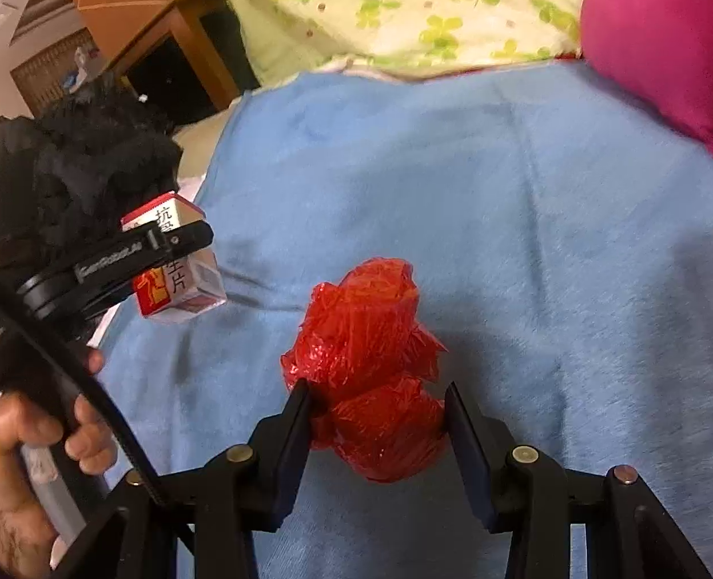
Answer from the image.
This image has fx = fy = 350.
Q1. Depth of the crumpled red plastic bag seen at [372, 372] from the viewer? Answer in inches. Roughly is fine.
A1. 5 inches

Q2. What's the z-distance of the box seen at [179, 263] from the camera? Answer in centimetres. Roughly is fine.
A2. 20 centimetres

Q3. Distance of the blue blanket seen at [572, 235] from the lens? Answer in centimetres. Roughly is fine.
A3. 20 centimetres

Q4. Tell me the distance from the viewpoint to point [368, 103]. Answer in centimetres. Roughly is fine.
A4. 52 centimetres

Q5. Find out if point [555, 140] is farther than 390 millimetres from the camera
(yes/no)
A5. no

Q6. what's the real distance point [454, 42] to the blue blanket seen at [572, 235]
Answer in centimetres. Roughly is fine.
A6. 61 centimetres

